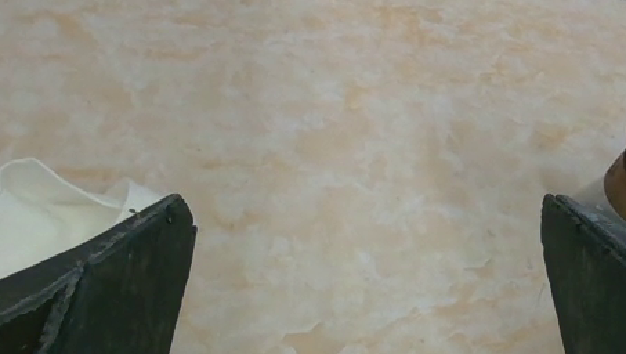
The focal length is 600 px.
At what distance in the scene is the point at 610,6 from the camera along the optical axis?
721 mm

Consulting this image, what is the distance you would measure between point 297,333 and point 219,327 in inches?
2.12

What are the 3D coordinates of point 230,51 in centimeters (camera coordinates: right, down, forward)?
(-7.9, -12.1, 58.0)

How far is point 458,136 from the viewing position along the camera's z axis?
0.552 metres

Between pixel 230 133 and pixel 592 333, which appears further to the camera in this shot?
pixel 230 133

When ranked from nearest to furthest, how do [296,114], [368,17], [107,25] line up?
[296,114], [107,25], [368,17]

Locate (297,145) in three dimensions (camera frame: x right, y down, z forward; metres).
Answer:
(-0.012, -0.027, 0.521)

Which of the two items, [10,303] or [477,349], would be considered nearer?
[10,303]

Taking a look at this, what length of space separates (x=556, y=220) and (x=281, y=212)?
0.357 metres

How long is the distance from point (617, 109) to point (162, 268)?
59.8cm

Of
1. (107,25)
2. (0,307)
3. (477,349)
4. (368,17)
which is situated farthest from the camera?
(368,17)

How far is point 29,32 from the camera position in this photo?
56.2cm

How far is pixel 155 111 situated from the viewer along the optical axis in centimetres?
52.5

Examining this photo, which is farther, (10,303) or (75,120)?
(75,120)

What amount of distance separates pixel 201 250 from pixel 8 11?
1.034 ft

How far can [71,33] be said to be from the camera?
0.567 m

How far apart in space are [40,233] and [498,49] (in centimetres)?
48.1

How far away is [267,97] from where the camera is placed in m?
0.551

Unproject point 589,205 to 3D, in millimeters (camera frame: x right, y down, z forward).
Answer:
(228, 24, 476)

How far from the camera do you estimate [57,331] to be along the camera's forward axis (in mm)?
89

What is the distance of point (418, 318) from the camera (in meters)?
0.441

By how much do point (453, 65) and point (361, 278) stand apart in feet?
0.893

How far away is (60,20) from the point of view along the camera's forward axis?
0.576 m
